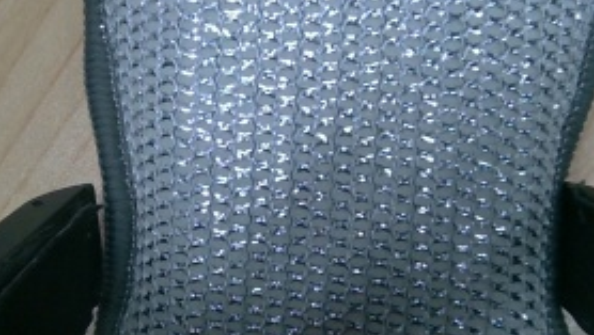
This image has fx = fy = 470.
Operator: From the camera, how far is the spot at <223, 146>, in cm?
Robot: 7.8 centimeters
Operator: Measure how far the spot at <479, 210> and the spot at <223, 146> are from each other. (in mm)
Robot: 45 millimeters
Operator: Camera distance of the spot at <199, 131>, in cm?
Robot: 7.8 centimeters
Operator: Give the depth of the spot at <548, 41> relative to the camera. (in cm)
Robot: 8.1 centimeters
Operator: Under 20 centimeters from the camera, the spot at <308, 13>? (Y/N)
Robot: Y
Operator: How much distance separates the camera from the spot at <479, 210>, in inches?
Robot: 3.2 inches
